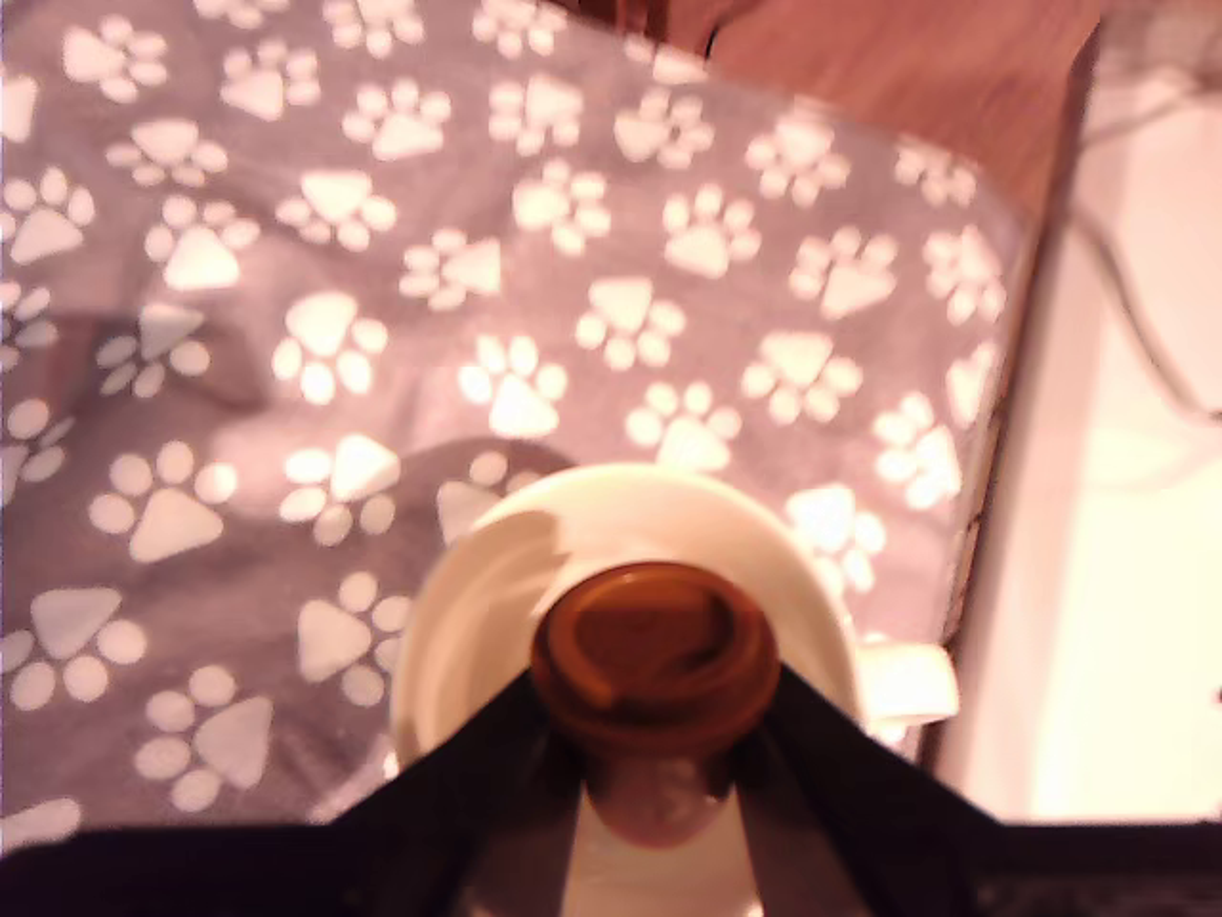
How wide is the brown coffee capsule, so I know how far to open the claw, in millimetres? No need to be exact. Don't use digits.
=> Twenty-seven millimetres
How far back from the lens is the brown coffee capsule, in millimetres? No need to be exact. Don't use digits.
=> One hundred two millimetres
